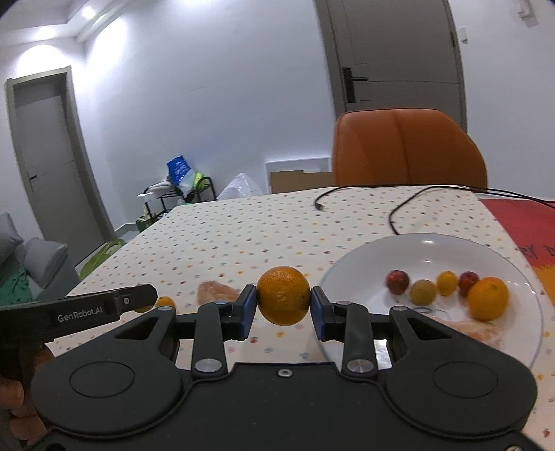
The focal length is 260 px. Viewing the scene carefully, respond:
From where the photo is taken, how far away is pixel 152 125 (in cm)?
189.7

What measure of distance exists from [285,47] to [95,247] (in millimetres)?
2711

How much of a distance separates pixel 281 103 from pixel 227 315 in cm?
173.1

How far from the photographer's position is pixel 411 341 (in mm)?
65

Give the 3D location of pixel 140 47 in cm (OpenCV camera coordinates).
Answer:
(-126.2, -158.6, 156.7)

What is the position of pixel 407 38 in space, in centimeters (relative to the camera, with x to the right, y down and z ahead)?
(76.0, -119.3, 115.6)

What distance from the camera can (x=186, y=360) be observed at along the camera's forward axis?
211mm

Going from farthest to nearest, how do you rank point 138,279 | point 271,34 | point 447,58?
point 271,34
point 447,58
point 138,279

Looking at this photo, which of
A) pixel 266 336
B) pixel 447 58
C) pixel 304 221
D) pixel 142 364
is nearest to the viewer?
pixel 142 364

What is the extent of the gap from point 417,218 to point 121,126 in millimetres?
2584

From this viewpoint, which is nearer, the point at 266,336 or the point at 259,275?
the point at 266,336

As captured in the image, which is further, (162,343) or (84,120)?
(84,120)

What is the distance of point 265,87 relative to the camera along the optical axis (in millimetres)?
1564

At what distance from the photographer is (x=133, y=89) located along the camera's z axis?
1.773m

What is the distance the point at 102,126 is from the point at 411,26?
284.8 centimetres

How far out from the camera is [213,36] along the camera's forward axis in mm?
1439

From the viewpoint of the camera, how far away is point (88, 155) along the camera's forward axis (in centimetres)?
206.8

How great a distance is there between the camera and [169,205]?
219.9 cm

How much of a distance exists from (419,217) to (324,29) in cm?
153.1

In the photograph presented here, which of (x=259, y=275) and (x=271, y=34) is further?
(x=271, y=34)

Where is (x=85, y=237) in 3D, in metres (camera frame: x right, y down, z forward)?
(-2.172, 0.080, 2.208)

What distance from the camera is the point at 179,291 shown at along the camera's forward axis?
31.6 cm

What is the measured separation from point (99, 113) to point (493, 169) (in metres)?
3.321
